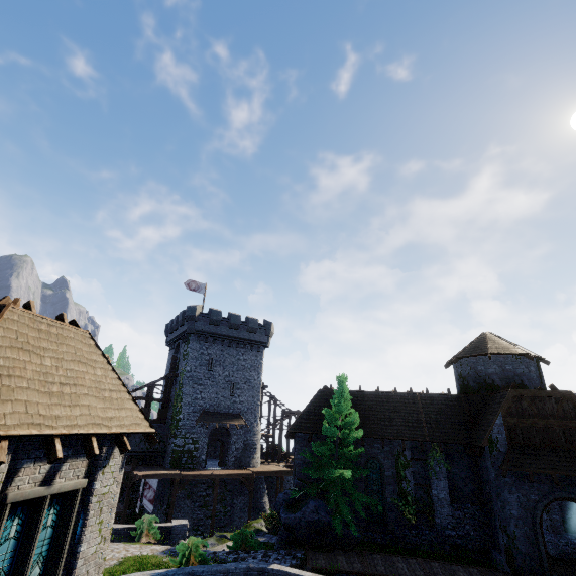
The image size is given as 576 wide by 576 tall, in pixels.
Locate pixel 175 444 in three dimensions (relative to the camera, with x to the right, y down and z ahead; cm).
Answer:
(-1172, 1625, 3261)

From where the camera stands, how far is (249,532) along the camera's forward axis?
1969cm

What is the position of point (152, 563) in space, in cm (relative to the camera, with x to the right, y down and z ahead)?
(-643, 1310, 1490)

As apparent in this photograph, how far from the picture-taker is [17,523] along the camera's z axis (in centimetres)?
735

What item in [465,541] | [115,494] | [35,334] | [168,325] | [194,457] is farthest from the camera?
[168,325]

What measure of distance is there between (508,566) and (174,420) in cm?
2912

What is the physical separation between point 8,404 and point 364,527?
22.1m

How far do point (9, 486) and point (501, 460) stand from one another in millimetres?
22202

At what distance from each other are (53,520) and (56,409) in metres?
2.99

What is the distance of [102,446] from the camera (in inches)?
377

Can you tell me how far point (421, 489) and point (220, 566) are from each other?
1380 cm

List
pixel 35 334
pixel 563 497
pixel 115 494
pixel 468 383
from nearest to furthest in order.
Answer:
pixel 35 334 < pixel 115 494 < pixel 563 497 < pixel 468 383

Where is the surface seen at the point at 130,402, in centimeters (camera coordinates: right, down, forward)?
(-565, 416, 1126)

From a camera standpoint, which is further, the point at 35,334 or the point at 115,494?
the point at 115,494

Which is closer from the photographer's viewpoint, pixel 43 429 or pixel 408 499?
pixel 43 429

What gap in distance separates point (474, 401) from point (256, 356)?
24497mm

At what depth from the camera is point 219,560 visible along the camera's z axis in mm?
15764

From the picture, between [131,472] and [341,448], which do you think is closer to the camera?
[341,448]

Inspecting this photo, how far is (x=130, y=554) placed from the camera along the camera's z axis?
617 inches

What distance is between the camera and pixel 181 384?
35.2m

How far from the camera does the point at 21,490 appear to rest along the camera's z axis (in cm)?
728

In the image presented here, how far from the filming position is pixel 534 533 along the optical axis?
674 inches

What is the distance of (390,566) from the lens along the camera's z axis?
16.5 meters
